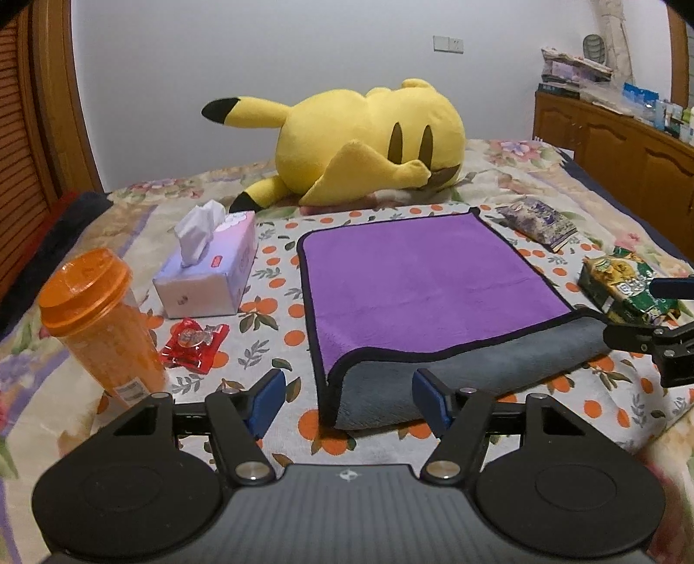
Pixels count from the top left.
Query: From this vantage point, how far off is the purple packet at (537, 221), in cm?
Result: Close to 43 centimeters.
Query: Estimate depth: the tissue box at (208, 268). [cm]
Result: Depth: 30 centimeters.
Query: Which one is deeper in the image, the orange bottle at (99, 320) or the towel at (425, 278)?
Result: The towel, by depth.
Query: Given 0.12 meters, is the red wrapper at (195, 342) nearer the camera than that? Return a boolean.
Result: false
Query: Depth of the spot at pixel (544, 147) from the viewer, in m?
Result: Roughly 0.86 meters.
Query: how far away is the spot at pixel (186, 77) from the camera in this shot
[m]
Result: It's 1.14 meters away.
